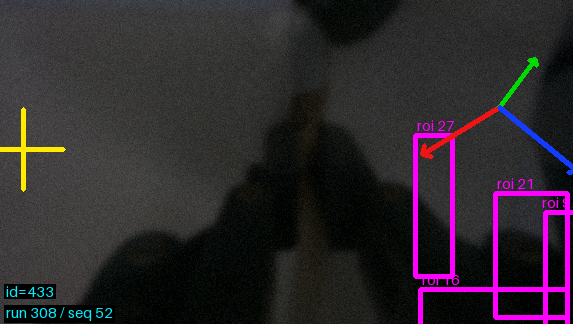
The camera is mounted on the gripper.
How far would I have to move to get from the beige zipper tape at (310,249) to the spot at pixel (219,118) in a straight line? 2.6 inches.
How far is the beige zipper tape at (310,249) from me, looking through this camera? 4.1 inches.
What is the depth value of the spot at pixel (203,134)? 5.3 inches.
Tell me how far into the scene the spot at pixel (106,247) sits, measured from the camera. 5.4 inches.
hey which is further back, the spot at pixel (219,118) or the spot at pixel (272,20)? The spot at pixel (219,118).
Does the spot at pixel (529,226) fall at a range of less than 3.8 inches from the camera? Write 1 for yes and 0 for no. 0
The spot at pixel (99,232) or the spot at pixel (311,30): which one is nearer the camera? The spot at pixel (311,30).
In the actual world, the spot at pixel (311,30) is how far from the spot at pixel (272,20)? 0.6 inches.
